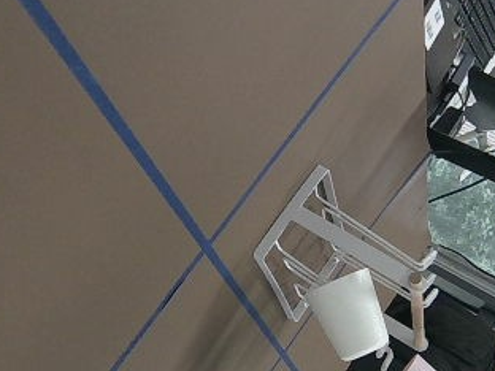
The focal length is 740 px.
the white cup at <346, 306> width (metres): 0.064
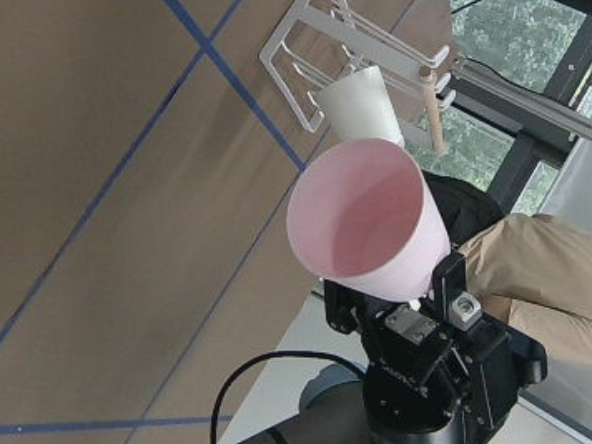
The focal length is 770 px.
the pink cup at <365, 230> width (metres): 0.096
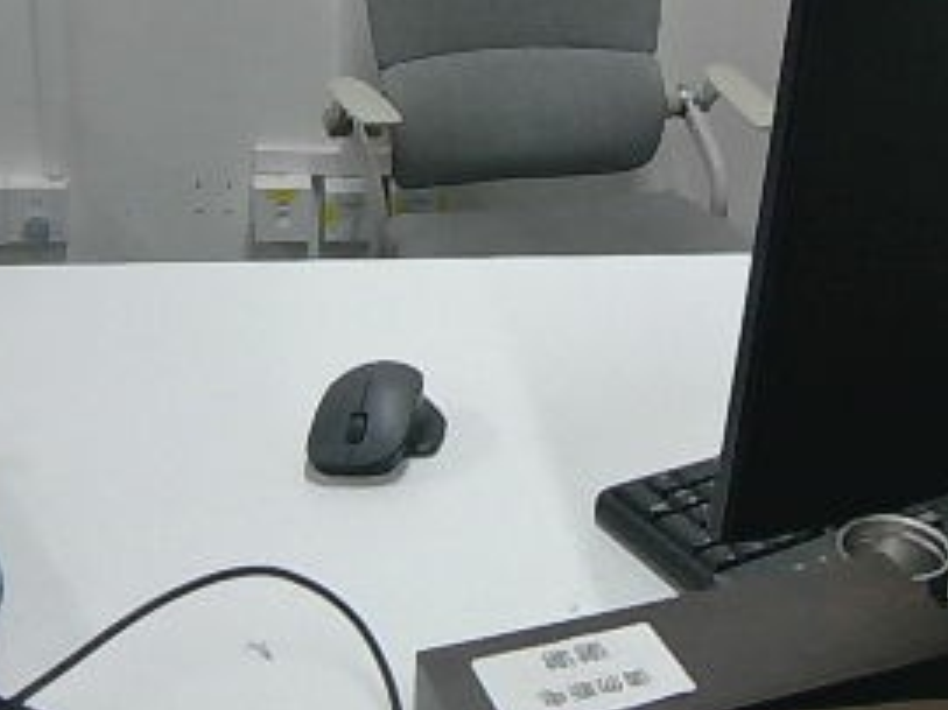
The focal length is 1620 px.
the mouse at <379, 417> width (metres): 0.074
